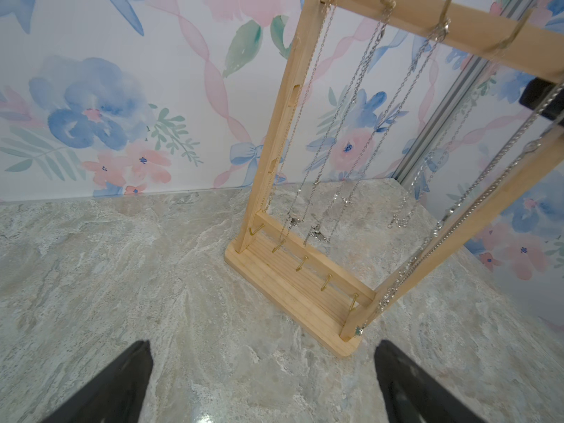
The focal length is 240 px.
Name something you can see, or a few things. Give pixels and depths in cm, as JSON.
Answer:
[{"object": "light-wood rectangular jewelry display stand", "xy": [281, 289], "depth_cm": 38.3}]

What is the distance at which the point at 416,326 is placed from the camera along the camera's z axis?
1.366 ft

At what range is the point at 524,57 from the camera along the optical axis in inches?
6.44

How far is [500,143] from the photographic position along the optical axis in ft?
1.938

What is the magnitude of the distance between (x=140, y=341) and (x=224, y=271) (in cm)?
29.9

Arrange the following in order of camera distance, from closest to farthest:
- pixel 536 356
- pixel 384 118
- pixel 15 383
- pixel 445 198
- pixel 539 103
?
pixel 539 103 < pixel 15 383 < pixel 536 356 < pixel 384 118 < pixel 445 198

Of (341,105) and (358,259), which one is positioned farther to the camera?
(341,105)

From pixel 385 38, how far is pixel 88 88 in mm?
530

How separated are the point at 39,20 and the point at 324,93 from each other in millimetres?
453

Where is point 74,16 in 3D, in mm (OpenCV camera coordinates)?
(-261, -230, 280)

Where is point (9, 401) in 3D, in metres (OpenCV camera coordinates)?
(-0.278, 0.181, 0.215)

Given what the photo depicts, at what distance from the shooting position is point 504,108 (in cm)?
57.9

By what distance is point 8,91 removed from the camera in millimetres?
292

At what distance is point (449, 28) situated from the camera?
0.556ft

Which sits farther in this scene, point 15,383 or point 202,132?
point 202,132

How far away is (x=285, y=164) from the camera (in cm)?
58.9

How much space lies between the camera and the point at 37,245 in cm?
32.5

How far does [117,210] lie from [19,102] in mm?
188
